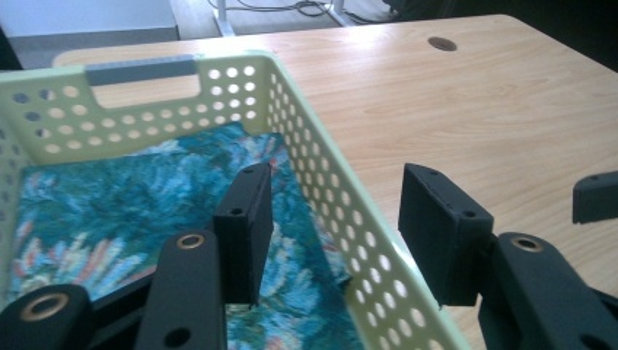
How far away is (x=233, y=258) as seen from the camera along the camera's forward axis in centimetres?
7.6

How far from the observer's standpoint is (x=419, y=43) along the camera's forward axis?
512 millimetres

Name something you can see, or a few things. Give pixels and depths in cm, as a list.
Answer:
- cloth (110,212): 21.9 cm

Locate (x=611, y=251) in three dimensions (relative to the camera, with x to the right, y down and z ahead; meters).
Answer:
(0.266, 0.068, 0.274)

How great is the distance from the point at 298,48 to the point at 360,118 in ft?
0.55

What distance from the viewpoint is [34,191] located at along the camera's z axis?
0.701ft

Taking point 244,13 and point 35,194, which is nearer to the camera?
point 35,194

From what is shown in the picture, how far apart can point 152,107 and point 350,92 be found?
230 mm

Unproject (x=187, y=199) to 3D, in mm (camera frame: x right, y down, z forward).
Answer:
(-89, 18, 233)

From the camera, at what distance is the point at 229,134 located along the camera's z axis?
0.28 metres

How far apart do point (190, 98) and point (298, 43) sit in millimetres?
249

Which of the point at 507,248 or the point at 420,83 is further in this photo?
the point at 420,83

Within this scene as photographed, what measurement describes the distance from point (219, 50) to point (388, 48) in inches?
9.99

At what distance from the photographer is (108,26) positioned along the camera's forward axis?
1495 mm

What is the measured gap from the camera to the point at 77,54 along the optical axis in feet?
1.25

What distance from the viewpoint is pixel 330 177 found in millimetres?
206

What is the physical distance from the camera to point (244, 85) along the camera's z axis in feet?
0.93

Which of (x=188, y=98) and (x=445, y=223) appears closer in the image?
(x=445, y=223)
